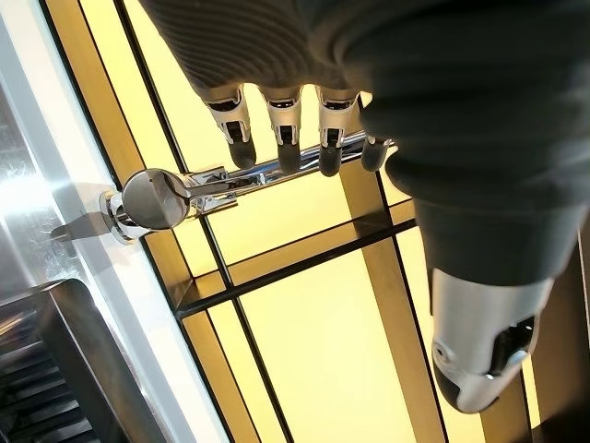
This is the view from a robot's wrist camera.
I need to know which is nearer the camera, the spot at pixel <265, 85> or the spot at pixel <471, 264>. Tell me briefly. The nearer one is the spot at pixel <471, 264>.
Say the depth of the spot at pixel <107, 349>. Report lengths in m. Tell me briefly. I'd say 0.219 metres.
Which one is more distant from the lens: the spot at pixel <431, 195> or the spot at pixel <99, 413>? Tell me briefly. That's the spot at pixel <99, 413>.
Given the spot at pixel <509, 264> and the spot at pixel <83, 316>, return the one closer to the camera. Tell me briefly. The spot at pixel <509, 264> is closest.
